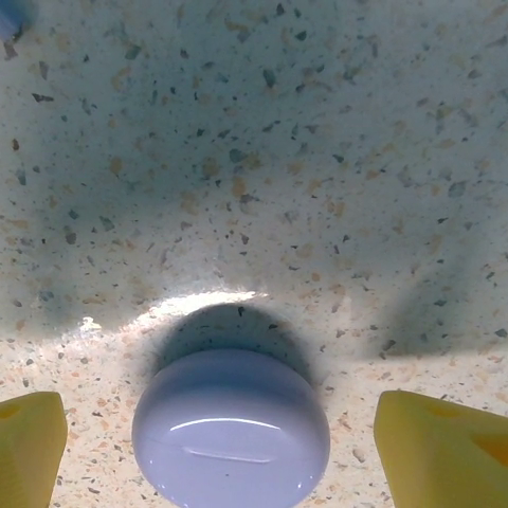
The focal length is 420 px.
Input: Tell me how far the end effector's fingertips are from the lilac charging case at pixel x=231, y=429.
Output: 0.7 centimeters.
